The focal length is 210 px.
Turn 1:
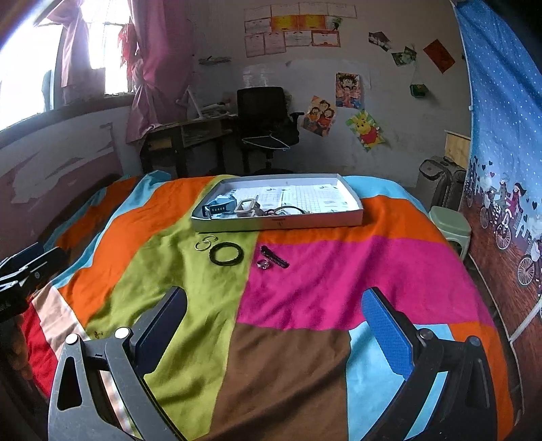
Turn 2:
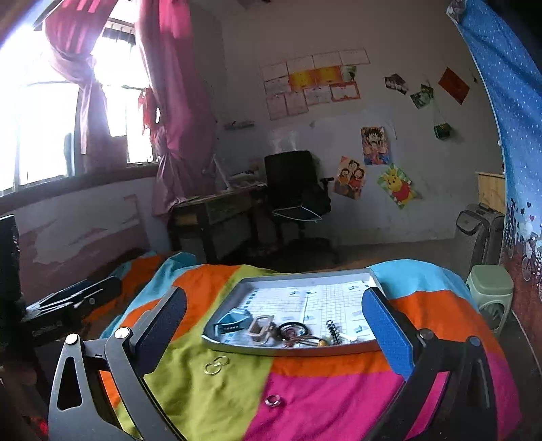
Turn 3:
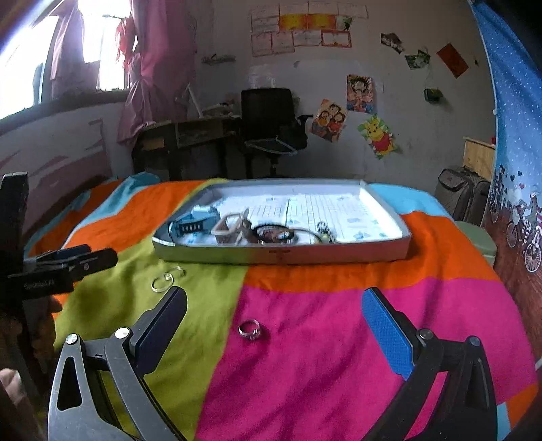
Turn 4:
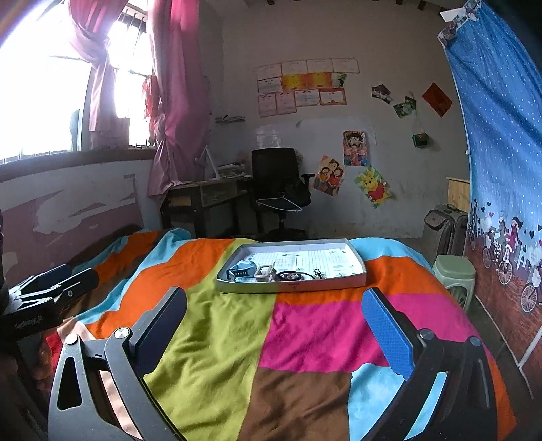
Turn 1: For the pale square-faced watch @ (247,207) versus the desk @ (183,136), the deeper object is the desk.
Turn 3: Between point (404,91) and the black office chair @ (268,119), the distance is one hundred thirty-four centimetres.
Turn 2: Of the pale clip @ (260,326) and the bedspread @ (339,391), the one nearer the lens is the bedspread.
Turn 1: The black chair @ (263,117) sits one hundred seventy centimetres from the camera.
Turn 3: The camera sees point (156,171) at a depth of one hundred nine centimetres.
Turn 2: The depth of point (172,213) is one hundred eighteen centimetres.
